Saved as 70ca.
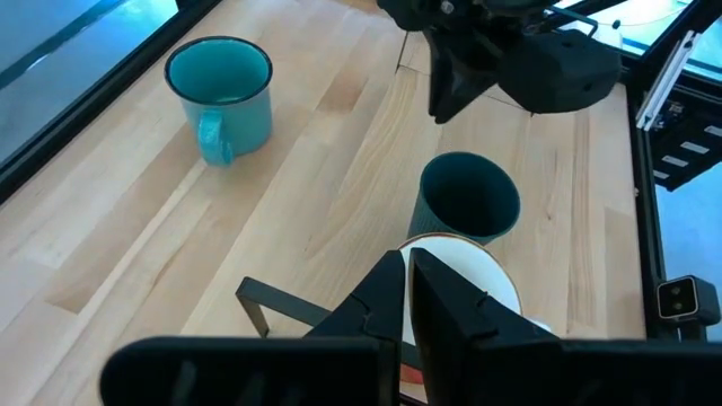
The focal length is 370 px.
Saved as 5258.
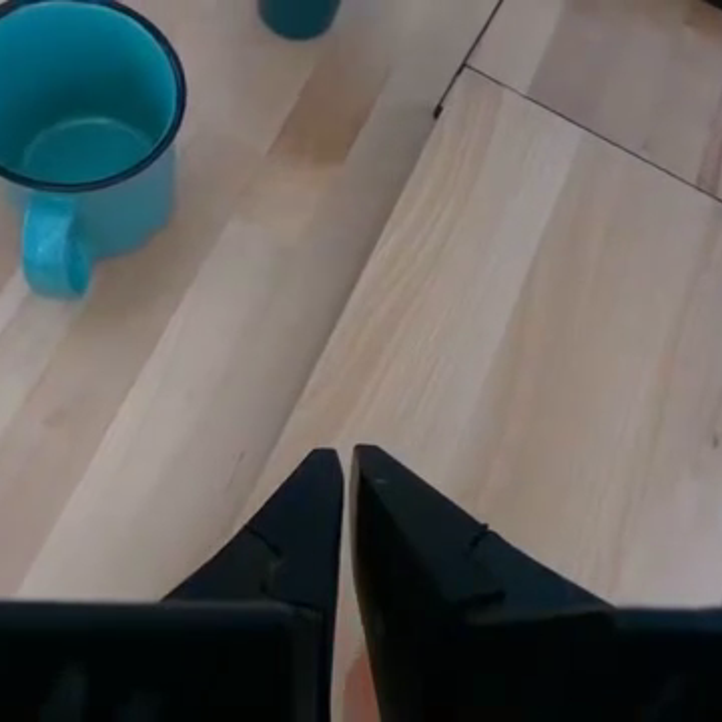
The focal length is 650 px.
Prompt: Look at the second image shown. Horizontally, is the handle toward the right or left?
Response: left

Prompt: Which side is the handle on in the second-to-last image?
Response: left

